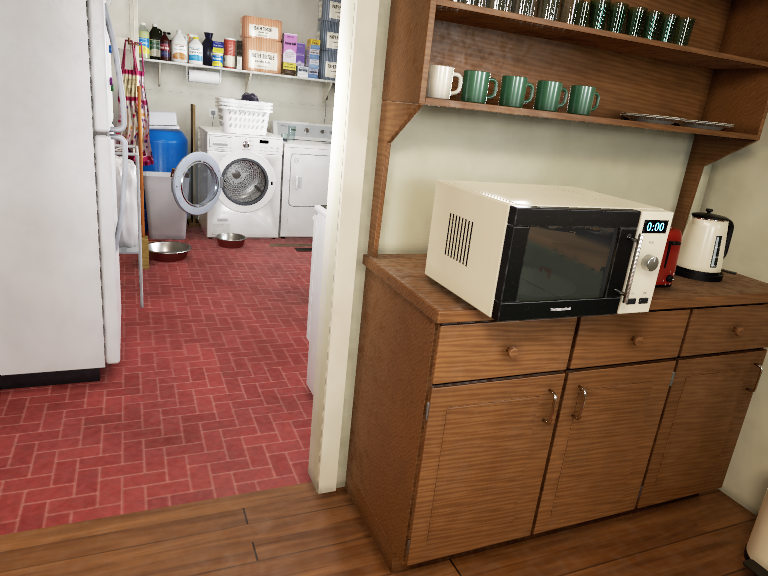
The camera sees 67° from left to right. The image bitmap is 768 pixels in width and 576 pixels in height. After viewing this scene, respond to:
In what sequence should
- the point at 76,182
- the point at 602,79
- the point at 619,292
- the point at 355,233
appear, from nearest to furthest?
the point at 619,292
the point at 355,233
the point at 602,79
the point at 76,182

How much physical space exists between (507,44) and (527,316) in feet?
3.160

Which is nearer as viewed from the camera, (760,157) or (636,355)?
(636,355)

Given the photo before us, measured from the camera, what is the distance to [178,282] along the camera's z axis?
164.91 inches

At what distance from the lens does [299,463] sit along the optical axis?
228.5 centimetres

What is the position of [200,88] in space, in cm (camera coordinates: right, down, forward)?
(-183.2, -199.2, 573.5)

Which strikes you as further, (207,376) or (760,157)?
(207,376)

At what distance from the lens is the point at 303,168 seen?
5.569 metres

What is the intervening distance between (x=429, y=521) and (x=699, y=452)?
110.7 cm

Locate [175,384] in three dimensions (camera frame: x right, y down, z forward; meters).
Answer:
(-1.009, 0.467, 2.780)

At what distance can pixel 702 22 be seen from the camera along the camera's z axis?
6.940 ft

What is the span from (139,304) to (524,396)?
9.376 feet

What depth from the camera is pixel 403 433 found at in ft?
5.511

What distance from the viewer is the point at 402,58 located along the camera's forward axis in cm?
160.7

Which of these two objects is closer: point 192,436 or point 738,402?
point 738,402

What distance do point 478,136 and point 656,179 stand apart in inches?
33.88

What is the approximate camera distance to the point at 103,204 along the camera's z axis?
8.198ft

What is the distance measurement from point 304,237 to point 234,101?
4.819 ft

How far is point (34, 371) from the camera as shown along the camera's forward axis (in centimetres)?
260.9

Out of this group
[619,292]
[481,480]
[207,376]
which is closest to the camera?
[619,292]

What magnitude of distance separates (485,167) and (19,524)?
191.6 centimetres

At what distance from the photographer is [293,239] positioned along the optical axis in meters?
5.766

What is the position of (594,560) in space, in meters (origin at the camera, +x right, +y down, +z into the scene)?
(0.711, 0.921, 1.941)
